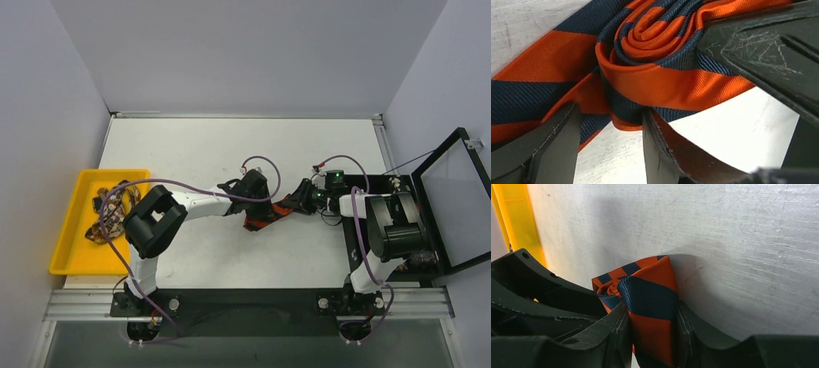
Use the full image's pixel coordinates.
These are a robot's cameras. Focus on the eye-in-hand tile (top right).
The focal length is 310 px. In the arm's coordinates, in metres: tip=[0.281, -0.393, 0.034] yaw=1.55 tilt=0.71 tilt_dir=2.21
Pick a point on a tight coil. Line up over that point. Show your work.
Tight coil: pixel (684, 35)
Where the gripper would land: (610, 112)
Offset right in the picture ≈ 0.026 m
Offset up in the picture ≈ 0.040 m
Picture right, in the arm's axes = (cos(yaw), sin(yaw)) = (cos(1.55), sin(1.55)) = (0.021, 1.000)
Picture up, in the arm's axes = (-sin(yaw), cos(yaw)) = (-1.000, 0.021)
Move = offset right × picture right + offset up × picture up = 0.026 × (0.021, 1.000) + 0.040 × (-1.000, 0.021) = (-0.039, 0.027) m
Goal = tip + move = (0.281, -0.393) + (-0.039, 0.027) = (0.242, -0.366) m
Distance to move = √((-0.039)² + 0.027²) = 0.047 m
Lined up before the move (within 0.02 m)? 0.047 ≥ 0.02, so no
